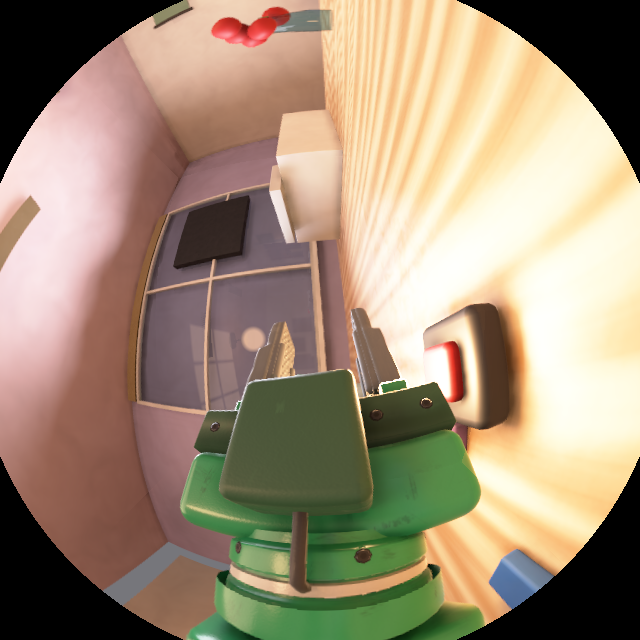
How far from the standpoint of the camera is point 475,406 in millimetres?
85

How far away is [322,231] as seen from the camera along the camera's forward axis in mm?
962

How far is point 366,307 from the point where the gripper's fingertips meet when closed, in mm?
391

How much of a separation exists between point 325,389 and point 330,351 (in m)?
1.304

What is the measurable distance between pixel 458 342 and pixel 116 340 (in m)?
2.206

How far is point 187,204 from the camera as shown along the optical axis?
1.822 m

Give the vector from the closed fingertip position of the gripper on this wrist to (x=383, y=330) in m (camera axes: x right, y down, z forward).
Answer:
(0.118, 0.012, 0.222)

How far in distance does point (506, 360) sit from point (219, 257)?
5.705 feet

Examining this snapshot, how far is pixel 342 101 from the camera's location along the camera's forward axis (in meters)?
0.362

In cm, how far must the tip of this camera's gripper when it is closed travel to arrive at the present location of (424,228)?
14.3

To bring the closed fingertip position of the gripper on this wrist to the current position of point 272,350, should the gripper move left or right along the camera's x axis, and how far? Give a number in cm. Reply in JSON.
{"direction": "left", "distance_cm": 2.9}

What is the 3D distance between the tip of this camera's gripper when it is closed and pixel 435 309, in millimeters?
113

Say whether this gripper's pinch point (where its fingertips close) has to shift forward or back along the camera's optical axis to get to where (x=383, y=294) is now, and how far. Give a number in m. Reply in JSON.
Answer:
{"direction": "forward", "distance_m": 0.201}

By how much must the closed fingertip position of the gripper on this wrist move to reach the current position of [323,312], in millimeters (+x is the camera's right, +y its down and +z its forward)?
(23, -59, 1249)

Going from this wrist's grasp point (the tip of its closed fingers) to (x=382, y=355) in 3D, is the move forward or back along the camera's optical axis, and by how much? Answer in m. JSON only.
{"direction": "back", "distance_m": 0.058}

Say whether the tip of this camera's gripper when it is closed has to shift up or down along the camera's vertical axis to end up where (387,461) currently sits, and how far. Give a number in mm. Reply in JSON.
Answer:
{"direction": "down", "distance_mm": 31}

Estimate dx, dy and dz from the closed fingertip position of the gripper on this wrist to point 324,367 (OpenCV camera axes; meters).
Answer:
(0.026, 0.273, 1.061)

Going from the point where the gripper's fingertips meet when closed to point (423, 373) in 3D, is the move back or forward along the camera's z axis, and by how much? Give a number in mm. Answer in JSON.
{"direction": "forward", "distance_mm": 54}

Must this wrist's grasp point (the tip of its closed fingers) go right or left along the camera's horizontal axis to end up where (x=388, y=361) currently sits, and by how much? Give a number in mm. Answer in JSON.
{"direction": "right", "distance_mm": 32}

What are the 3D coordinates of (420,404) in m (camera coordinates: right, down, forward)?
(0.034, 0.029, 0.061)
